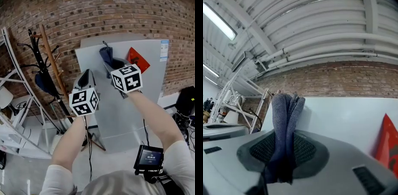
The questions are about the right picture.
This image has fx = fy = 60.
Q: Is the cloth seen at x=285, y=111 less than 1.9 inches from the camera? (yes/no)
A: no
Q: Report the depth value at the spot at pixel x=311, y=108. Reply in plain English.
A: Roughly 4.9 inches from the viewpoint.
Q: Tell me the distance from the viewpoint to the spot at pixel x=335, y=132. Reply in plain English.
A: 3.7 inches.
Q: What's the length of the vector from the cloth seen at x=285, y=111 to the spot at pixel x=289, y=67? Reply in plain English.
A: About 55.8 inches.
Q: I need to know: is the spot at pixel x=267, y=63 nearer the camera than the spot at pixel x=309, y=128 is? (yes/no)
A: no
